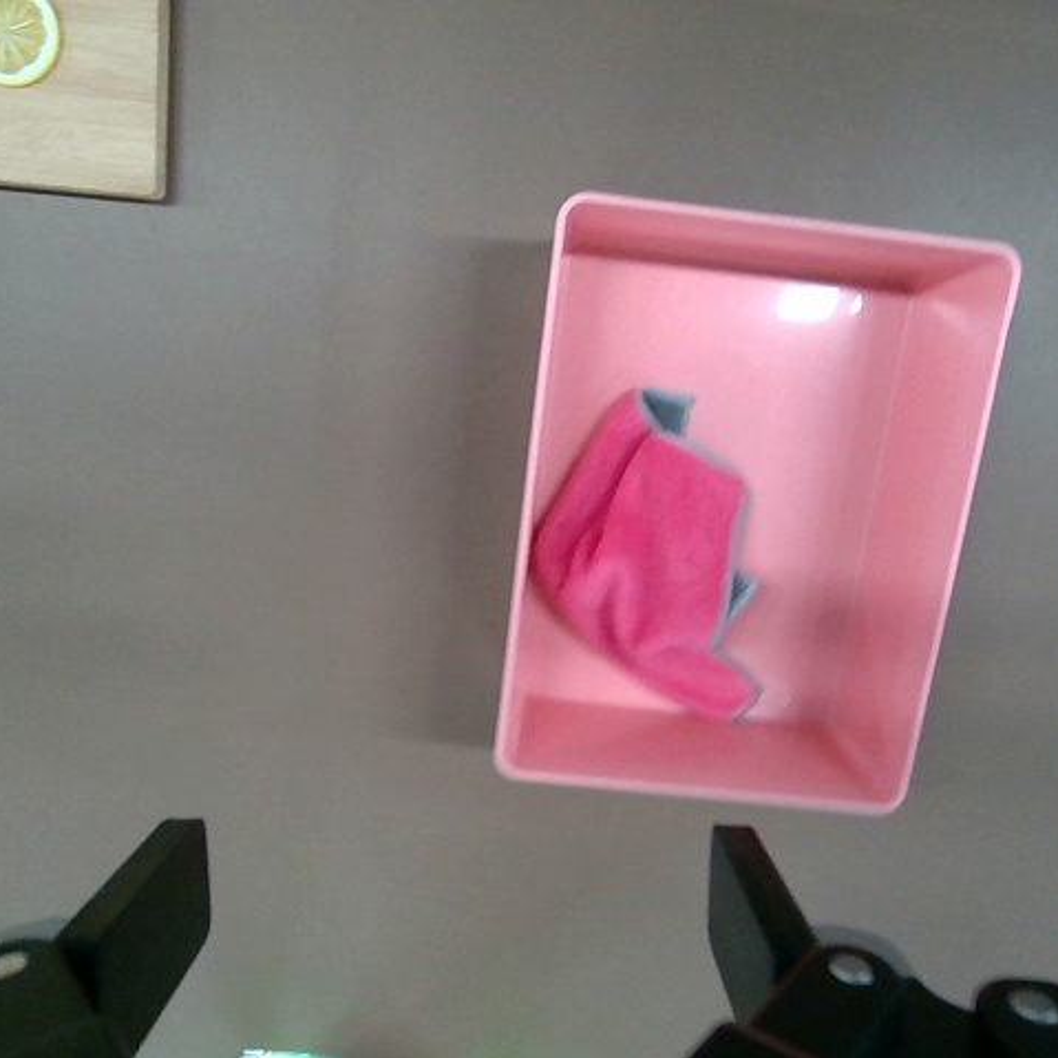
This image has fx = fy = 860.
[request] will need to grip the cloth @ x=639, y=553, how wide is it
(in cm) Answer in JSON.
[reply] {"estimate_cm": 13.6}
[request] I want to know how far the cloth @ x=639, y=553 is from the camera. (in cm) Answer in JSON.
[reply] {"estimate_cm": 55.5}
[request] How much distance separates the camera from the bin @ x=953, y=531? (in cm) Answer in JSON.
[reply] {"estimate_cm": 47.1}
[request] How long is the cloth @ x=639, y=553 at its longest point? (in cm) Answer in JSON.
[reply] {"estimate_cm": 19.6}
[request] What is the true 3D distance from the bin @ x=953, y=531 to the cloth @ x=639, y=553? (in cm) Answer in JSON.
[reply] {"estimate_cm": 18.4}
